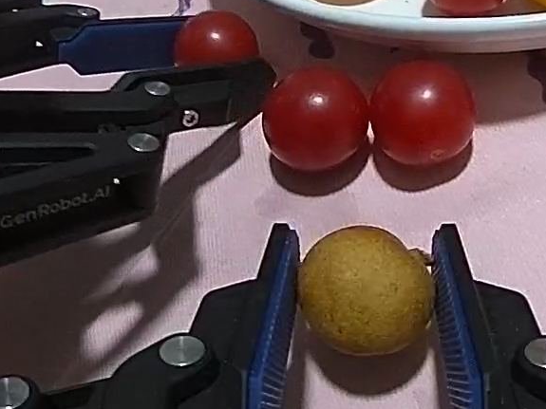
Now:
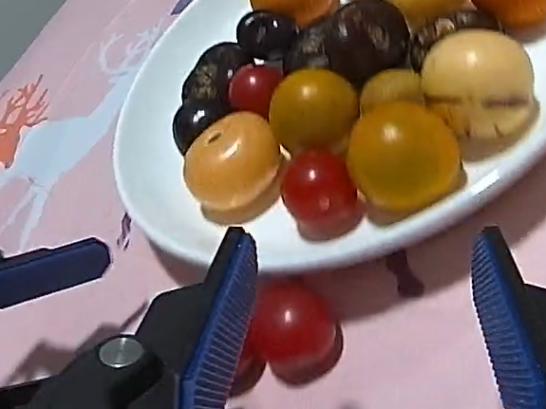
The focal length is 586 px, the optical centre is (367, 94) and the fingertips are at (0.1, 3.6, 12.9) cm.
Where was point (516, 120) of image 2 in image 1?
out of view
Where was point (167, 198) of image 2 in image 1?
out of view
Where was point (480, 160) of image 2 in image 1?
out of view
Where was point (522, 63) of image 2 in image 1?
out of view
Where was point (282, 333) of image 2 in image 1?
[418, 114]
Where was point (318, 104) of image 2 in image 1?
out of view
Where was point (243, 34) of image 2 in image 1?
out of view
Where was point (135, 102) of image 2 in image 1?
out of view
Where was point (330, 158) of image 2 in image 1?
out of view
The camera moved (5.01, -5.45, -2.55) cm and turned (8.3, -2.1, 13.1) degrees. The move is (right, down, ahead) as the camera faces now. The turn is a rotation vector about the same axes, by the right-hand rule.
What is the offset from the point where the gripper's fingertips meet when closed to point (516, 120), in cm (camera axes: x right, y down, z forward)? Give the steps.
In image 1: out of view, so can't triangulate
Depth: about 20.2 cm
Right of the camera = (x - centre x) * depth / focal length = (516 - 367) * 20.2 / 586 = 5.1 cm
Down from the camera = (y - centre y) * depth / focal length = (120 - 94) * 20.2 / 586 = 0.9 cm
From the fingertips = (right, down, depth) - fingertips = (5.1, 0.9, 20.2) - (0.1, 3.6, 12.9) = (5.0, -2.7, 7.3) cm
Between the fingers? no
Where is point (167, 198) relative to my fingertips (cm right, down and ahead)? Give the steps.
In image 1: out of view, so can't triangulate
Depth: about 25.3 cm
Right of the camera: about -9.1 cm
Down from the camera: about 4.7 cm
From the fingertips = (right, down, depth) - fingertips = (-9.1, 4.7, 25.3) - (0.1, 3.6, 12.9) = (-9.2, 1.1, 12.4) cm
Between the fingers? no
